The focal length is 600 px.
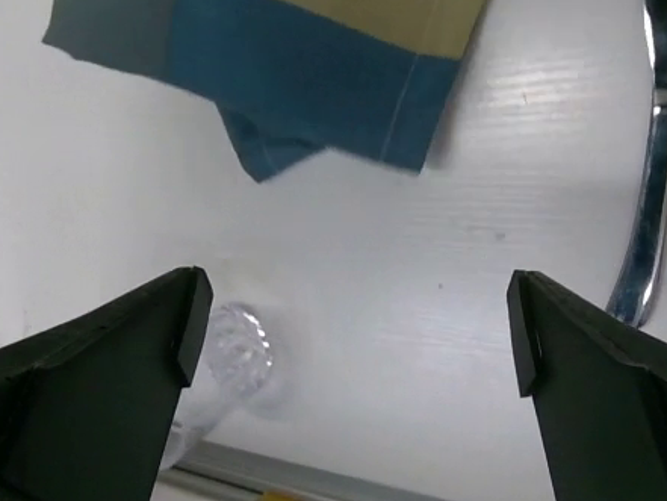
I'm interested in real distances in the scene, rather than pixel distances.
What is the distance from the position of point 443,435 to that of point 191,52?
0.854 ft

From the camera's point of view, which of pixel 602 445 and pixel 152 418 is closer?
pixel 602 445

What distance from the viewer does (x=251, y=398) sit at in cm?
44.0

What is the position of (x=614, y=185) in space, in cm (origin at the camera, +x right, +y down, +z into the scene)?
(13.3, -3.1, 26.9)

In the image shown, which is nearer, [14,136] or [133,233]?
[133,233]

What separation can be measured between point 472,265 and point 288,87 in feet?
0.458

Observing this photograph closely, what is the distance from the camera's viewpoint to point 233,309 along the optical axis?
0.428 metres

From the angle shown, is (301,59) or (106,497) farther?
(301,59)

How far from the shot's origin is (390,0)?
302 mm

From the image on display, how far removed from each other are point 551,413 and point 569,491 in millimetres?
15

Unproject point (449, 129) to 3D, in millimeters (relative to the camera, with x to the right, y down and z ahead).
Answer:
(61, -64, 306)

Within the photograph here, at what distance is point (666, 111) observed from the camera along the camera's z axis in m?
0.247

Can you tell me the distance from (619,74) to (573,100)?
0.91 inches

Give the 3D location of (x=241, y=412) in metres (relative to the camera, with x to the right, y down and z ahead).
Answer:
(-0.066, 0.117, 0.450)

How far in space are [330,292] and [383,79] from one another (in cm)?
13.7

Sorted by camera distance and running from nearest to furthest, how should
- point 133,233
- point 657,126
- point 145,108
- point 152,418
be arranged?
point 152,418
point 657,126
point 145,108
point 133,233

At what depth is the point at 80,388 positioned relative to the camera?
98 mm

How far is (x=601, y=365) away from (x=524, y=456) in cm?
26.6

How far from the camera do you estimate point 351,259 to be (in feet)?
1.188

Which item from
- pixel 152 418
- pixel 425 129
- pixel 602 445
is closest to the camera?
pixel 602 445

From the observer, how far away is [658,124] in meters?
0.250

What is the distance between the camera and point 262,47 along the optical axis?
30.9 centimetres

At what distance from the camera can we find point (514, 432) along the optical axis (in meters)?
0.330
